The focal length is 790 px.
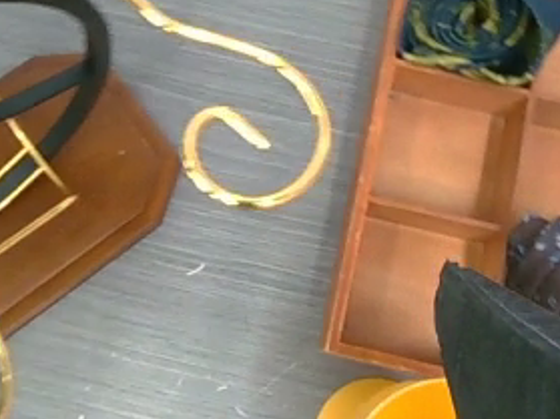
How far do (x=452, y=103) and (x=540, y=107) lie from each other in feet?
0.178

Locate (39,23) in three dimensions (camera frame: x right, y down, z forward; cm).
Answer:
(-16.1, -12.4, 51.1)

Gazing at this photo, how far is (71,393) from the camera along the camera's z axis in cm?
47.2

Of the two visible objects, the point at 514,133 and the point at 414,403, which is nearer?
the point at 414,403

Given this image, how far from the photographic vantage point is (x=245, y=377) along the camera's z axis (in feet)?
1.576

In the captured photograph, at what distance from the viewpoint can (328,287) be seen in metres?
0.493

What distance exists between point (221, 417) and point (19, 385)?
0.408 feet

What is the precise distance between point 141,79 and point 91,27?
6.67 inches

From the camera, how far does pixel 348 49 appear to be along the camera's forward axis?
521 millimetres

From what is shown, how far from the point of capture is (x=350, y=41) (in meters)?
0.522

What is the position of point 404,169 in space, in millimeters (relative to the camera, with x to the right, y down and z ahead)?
(77, -26, 504)

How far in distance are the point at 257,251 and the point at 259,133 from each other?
0.074 metres

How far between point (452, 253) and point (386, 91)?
0.363 feet

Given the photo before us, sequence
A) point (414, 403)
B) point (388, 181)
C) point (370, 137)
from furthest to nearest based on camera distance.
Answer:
point (388, 181)
point (370, 137)
point (414, 403)

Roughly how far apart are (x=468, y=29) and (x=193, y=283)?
0.752ft

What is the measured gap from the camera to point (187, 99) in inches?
20.03

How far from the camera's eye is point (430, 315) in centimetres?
49.0

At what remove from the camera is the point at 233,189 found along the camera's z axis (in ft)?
1.641

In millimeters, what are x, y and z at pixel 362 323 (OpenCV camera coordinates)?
(49, 69, 486)

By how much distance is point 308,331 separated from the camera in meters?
0.487

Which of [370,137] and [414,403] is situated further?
[370,137]

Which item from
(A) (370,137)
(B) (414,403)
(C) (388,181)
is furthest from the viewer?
(C) (388,181)

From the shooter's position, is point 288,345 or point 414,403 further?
point 288,345
